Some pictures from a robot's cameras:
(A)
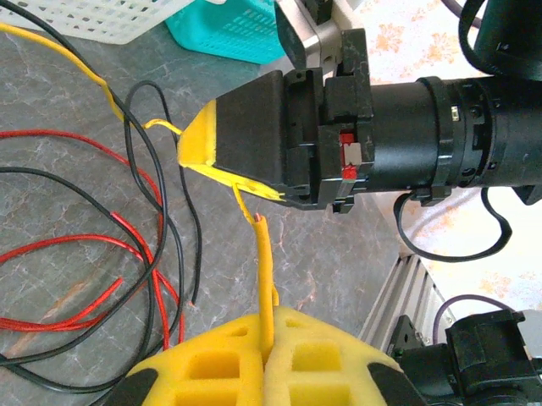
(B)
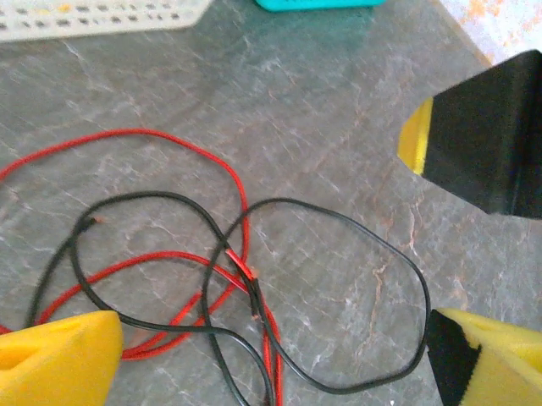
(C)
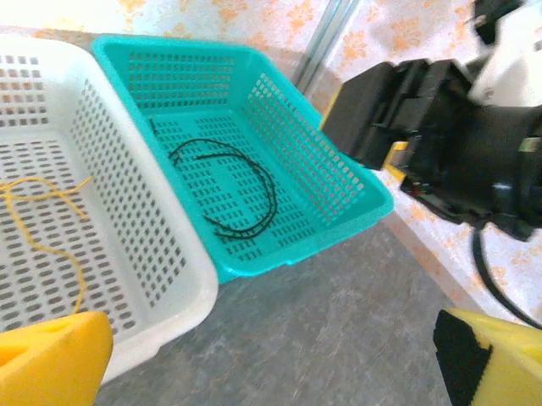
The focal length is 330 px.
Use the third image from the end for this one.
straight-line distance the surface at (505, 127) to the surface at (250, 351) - 0.147 m.
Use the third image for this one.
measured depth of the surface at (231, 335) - 0.340 m.
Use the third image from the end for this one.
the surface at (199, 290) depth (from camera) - 0.254 m.
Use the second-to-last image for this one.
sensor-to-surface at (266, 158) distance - 0.242 m.
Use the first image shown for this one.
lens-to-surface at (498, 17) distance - 0.132 m.
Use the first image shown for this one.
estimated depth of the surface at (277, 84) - 0.161 m.
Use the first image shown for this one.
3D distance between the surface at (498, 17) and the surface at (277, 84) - 0.094 m.
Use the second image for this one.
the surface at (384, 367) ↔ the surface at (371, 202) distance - 0.120 m.
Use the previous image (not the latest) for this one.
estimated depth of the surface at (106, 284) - 0.167 m.
